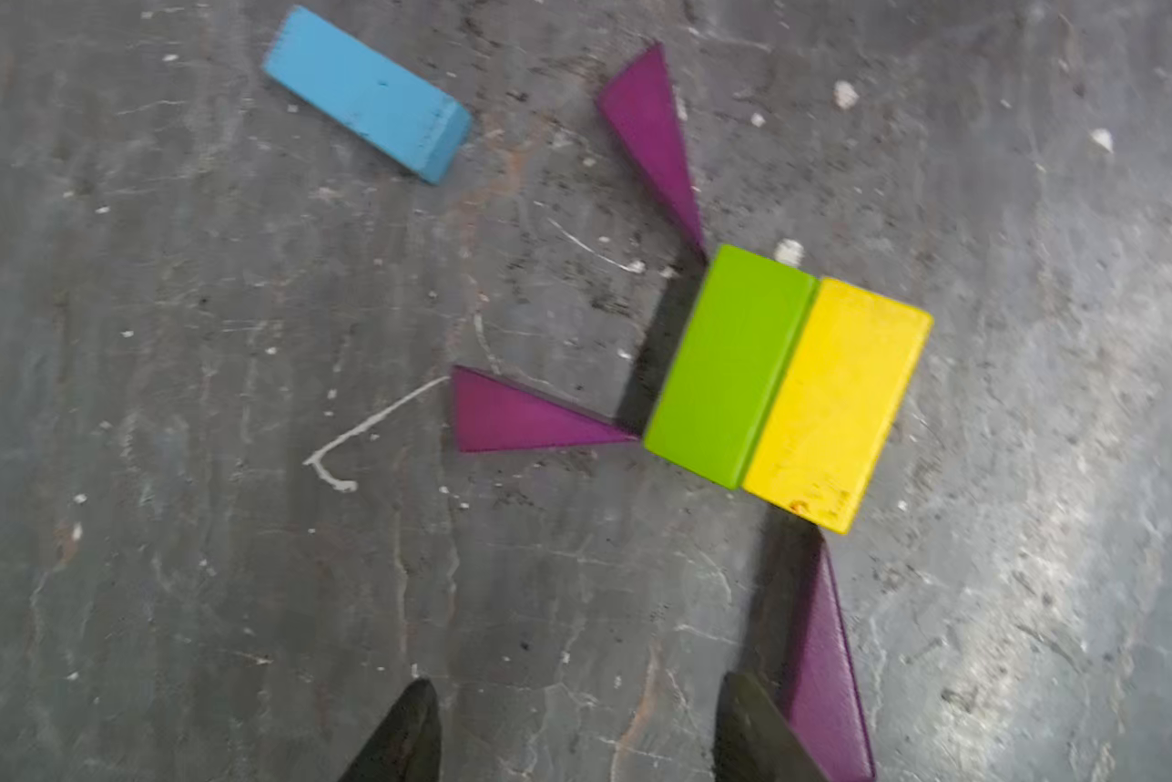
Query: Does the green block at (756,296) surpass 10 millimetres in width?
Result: yes
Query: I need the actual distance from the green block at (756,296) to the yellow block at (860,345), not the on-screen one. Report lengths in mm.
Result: 29 millimetres
